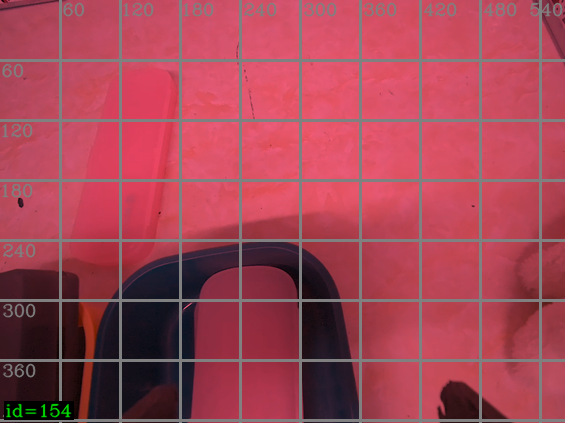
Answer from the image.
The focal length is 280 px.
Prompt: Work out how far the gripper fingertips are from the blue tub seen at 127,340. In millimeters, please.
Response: about 180 mm

